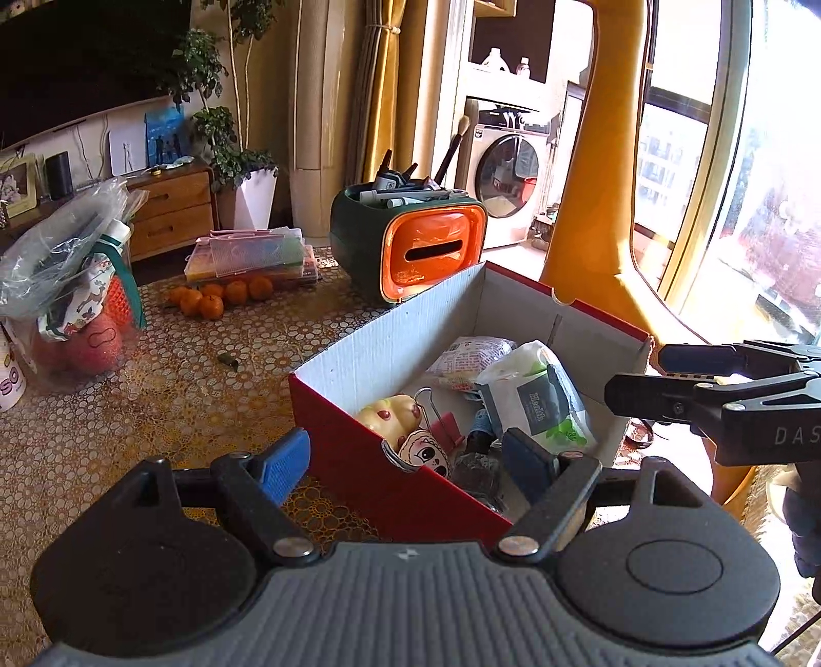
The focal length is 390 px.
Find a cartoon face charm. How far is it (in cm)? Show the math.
Position in the image: (420, 450)
Opposite edges: (403, 443), (448, 458)
Span in the image = √((448 - 403)² + (458 - 443)²) = 47 px
Real span ≈ 3.9 cm
Depth = focal length · real span / span in the image = 390 · 3.9 / 47 = 32.4 cm
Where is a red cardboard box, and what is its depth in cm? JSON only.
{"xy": [386, 357], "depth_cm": 35.2}
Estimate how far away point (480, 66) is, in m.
1.456
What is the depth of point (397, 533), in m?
0.261
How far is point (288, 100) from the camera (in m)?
1.452
